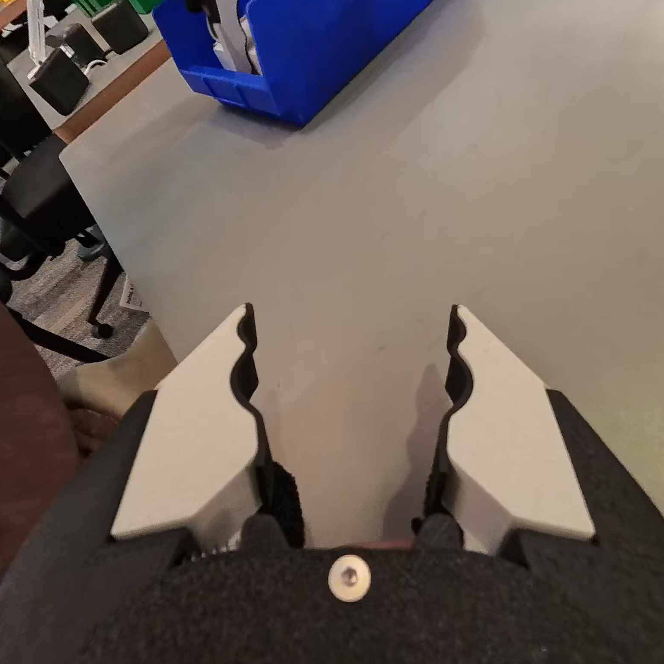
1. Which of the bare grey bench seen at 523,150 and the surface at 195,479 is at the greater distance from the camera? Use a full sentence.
Checking the bare grey bench seen at 523,150 against the surface at 195,479, the farther from the camera turns out to be the bare grey bench seen at 523,150.
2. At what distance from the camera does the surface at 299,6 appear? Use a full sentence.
Along the camera's viewing axis, the surface at 299,6 is 297 millimetres out.
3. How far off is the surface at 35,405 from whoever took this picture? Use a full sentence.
The photo places the surface at 35,405 at a depth of 272 millimetres.
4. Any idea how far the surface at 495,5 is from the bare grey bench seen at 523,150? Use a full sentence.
A string stretched from the surface at 495,5 to the bare grey bench seen at 523,150 would measure 214 millimetres.
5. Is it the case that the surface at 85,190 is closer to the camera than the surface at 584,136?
No
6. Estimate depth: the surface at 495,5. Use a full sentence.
In this image, the depth of the surface at 495,5 is roughly 328 millimetres.
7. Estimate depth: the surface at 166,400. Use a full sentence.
The surface at 166,400 lies at roughly 89 millimetres from the camera.
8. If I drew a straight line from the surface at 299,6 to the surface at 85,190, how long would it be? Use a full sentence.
The distance from the surface at 299,6 to the surface at 85,190 is 394 millimetres.
